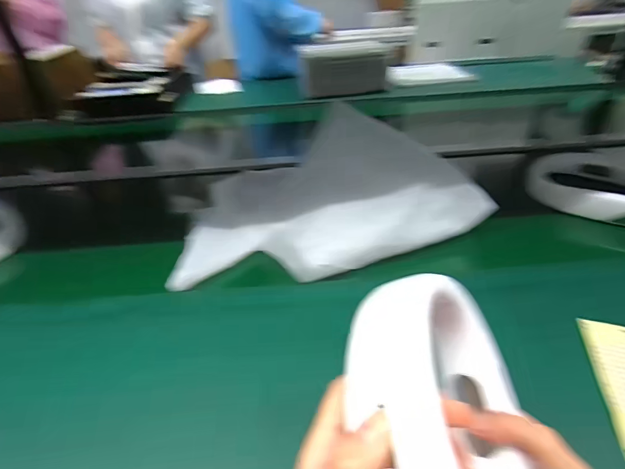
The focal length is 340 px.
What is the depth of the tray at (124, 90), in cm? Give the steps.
Endpoints: (73, 96), (191, 85)
Physical size ≈ 48.0 cm
Size in pixels = √((191 - 73)² + (96 - 85)²) = 119 px
Distance = focal length × physical size / size in pixels = 340 × 48.0 / 119 = 137.1 cm
